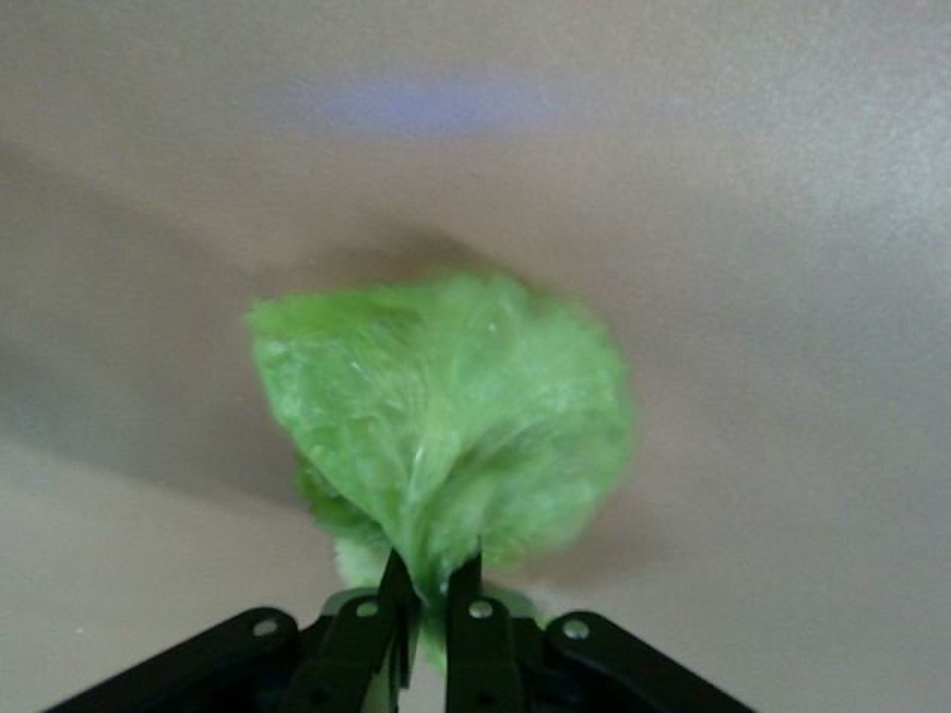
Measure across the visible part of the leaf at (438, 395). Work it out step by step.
Real size ≈ 8.3 cm
Endpoints: (317, 518), (541, 291)
Size in the image = √((541 − 317)² + (518 − 291)²) = 319 px
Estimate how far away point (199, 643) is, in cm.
10.6
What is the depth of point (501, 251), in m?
0.13
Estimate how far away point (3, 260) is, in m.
0.14
